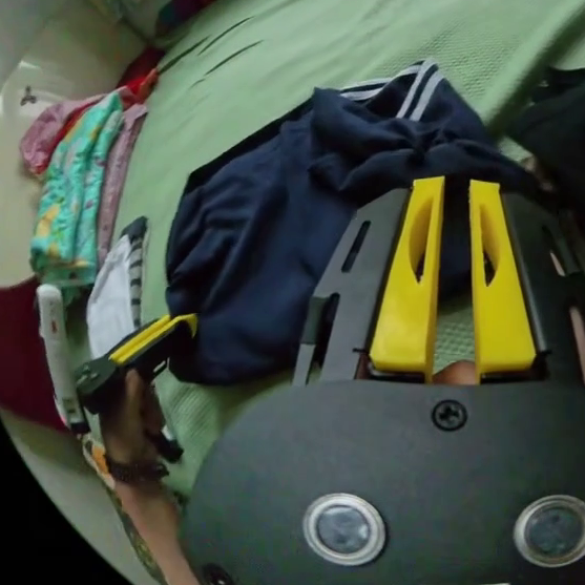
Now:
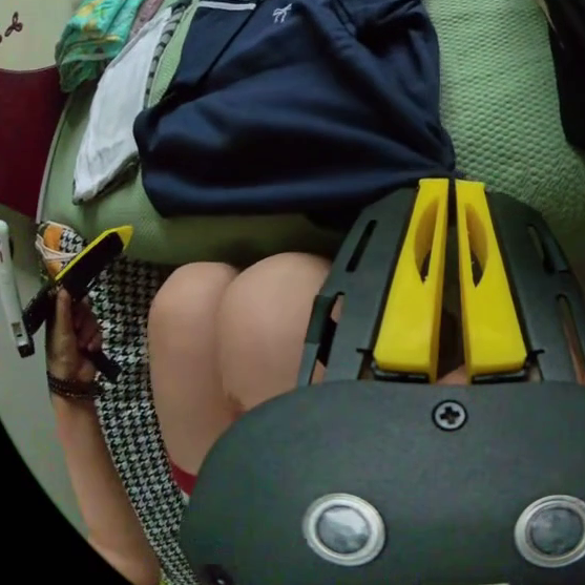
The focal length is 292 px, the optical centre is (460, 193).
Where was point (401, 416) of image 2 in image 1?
on the gripper
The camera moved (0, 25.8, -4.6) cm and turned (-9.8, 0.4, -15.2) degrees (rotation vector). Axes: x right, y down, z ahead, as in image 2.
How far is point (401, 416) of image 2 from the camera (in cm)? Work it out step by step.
In image 1: it moves with the camera, so can't triangulate
Depth by eye ≈ 4.4 cm
